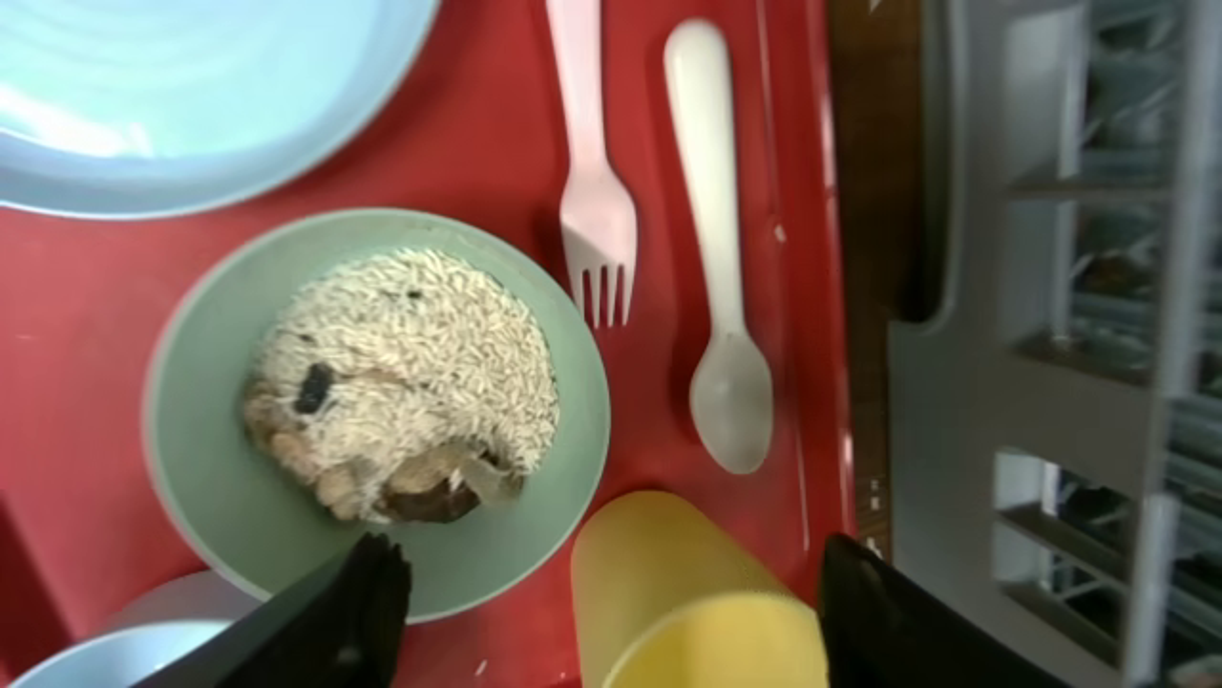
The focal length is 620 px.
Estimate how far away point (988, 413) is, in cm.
21.5
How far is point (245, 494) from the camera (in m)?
0.18
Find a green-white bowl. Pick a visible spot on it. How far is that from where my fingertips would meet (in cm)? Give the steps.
Where the fingertips would meet: pixel (605, 565), depth ≈ 9.5 cm
Green-white bowl: pixel (252, 522), depth ≈ 17.7 cm
Ahead = object depth - fingertip depth = 17.7 - 9.5 = 8.2 cm
Right of the fingertips ≈ -10.2 cm
Down from the fingertips ≈ 1.7 cm
Distance = √(ahead² + right² + down²) = √(8.2² + (-10.2)² + 1.7²) = 13.2 cm
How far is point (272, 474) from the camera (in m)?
0.19
